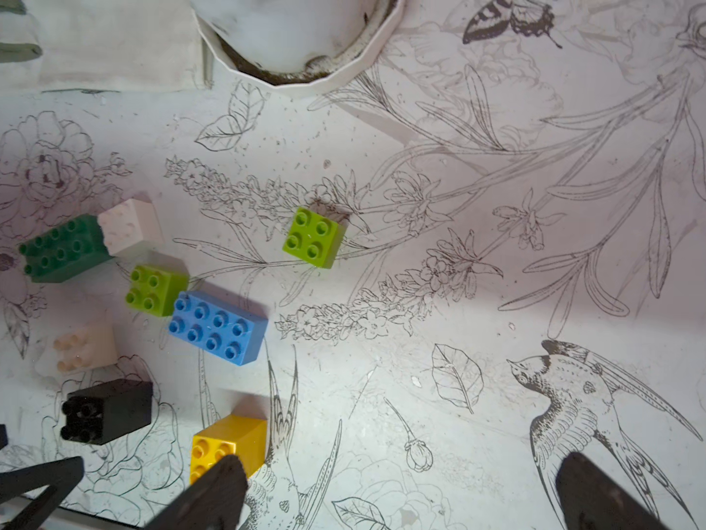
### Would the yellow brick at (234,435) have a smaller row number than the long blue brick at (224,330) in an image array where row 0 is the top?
no

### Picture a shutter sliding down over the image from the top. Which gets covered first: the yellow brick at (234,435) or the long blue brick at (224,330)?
the long blue brick

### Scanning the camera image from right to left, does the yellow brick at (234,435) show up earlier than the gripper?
no

